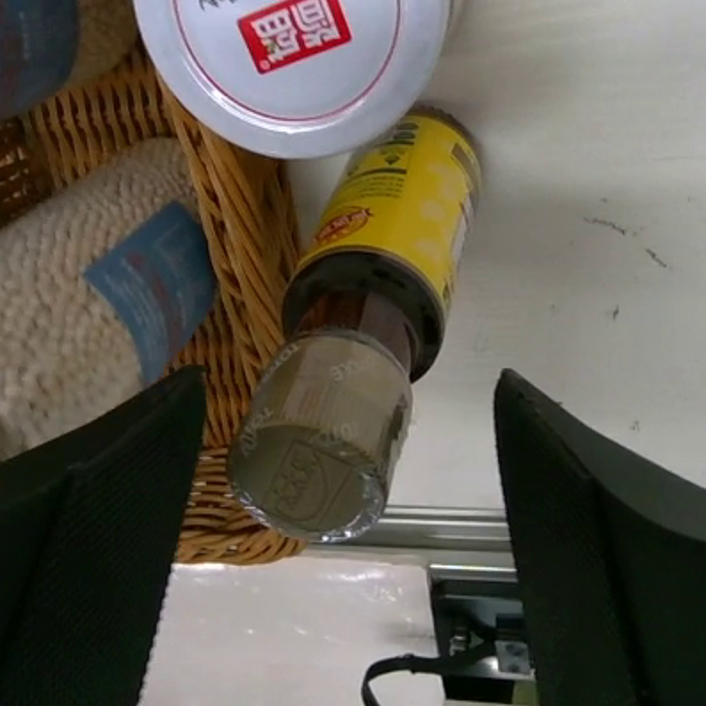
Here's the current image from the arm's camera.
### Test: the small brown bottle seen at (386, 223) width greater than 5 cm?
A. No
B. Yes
A. No

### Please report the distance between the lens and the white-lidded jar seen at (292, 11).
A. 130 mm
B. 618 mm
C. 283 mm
A. 130 mm

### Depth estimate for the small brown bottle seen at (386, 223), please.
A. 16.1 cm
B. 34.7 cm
A. 16.1 cm

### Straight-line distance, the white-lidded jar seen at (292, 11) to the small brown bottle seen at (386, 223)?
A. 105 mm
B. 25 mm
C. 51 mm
C. 51 mm

